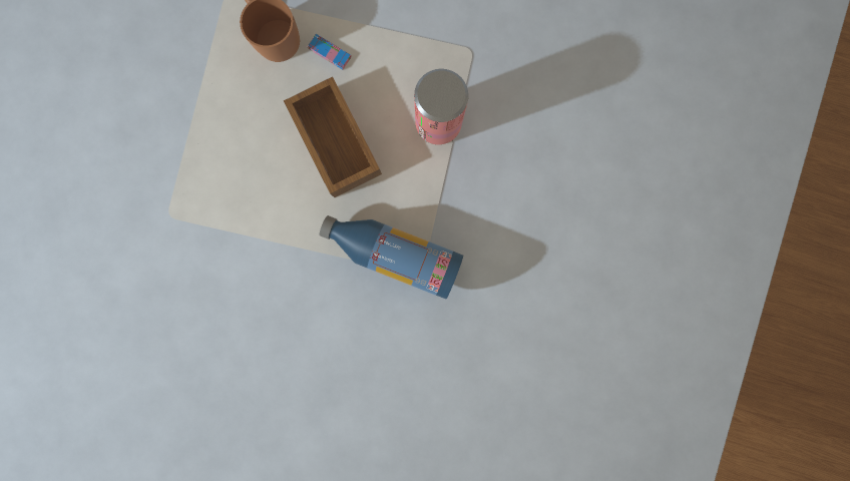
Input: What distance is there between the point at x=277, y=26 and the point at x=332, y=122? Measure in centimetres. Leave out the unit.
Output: 16.4
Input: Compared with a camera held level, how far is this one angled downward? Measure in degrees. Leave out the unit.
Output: 86
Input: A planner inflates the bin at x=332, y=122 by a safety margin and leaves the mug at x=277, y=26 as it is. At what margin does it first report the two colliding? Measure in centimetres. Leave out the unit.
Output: 6.4
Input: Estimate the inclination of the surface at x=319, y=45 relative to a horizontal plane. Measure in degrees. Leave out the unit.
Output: 1
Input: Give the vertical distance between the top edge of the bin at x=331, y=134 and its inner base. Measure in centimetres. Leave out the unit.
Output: 3.0
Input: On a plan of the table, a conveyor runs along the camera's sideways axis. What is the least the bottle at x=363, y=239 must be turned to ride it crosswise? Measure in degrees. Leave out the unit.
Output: 72
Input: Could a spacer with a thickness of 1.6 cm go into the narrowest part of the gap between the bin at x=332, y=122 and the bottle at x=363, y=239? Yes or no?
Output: Yes
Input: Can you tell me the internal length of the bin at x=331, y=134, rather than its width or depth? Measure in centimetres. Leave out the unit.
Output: 12.6
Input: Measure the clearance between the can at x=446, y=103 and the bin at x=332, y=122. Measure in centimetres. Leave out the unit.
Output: 7.3
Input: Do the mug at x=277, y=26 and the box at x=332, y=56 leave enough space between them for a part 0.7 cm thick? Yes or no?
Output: Yes
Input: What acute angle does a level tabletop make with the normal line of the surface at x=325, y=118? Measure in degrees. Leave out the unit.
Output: 90
